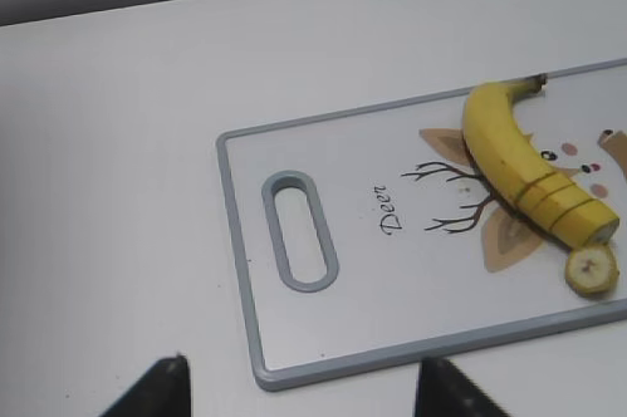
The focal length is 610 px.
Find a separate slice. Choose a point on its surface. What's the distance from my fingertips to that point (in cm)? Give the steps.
Where the fingertips would meet: at (303, 405), depth ≈ 12.0 cm
Separate slice: at (594, 270), depth ≈ 37.3 cm
Ahead = object depth - fingertip depth = 37.3 - 12.0 = 25.3 cm
Right of the fingertips ≈ 18.0 cm
Down from the fingertips ≈ -1.3 cm
Total distance = √(ahead² + right² + down²) = √(25.3² + 18.0² + (-1.3)²) = 31.1 cm
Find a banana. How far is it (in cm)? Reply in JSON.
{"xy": [515, 160], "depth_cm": 40.8}
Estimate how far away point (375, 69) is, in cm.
53.8
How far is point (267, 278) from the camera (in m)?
0.40
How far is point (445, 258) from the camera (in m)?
0.41
